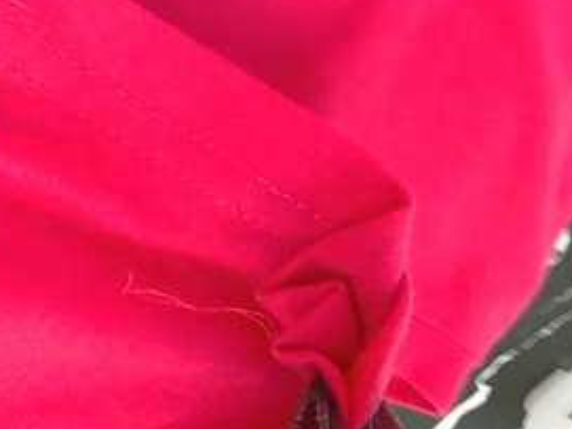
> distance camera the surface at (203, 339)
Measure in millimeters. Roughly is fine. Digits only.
167
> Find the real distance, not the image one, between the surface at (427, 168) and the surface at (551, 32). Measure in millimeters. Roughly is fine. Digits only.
42
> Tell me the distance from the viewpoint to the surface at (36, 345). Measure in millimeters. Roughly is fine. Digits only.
158
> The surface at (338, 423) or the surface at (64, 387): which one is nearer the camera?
surface at (338, 423)
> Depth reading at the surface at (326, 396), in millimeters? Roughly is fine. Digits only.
128
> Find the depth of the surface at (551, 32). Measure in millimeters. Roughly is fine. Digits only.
189
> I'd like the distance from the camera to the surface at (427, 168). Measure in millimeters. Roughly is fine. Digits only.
202
